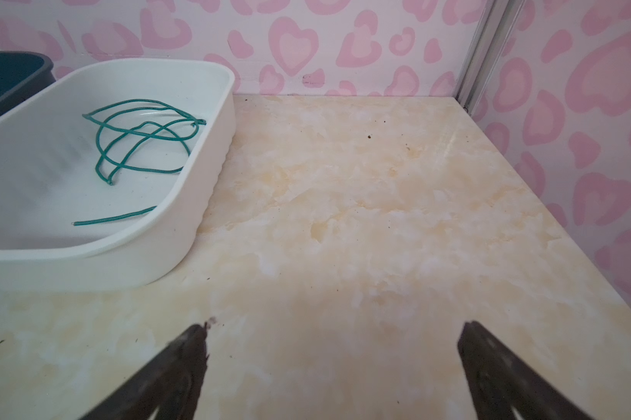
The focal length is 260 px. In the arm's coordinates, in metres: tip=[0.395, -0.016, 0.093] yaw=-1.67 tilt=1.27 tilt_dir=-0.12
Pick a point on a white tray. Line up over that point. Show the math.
White tray: at (34, 184)
Where the gripper would land: (324, 392)
Gap right in the image ≈ -0.250 m
Gap up in the image ≈ 0.134 m
Image right, in the arm's axes = (cos(yaw), sin(yaw)) = (cos(-1.67), sin(-1.67)) = (-0.099, -0.995)
Image up, in the arm's axes = (-sin(yaw), cos(yaw)) = (0.995, -0.099)
Move = gap right · image right + gap up · image up = -0.250 · (-0.099, -0.995) + 0.134 · (0.995, -0.099) = (0.158, 0.235) m
New position = tip + move = (0.395, -0.016) + (0.158, 0.235) = (0.553, 0.219) m
Length of the move = √(0.158² + 0.235²) = 0.283 m
Lined up before the move (within 0.02 m)? 0.283 ≥ 0.02, so no
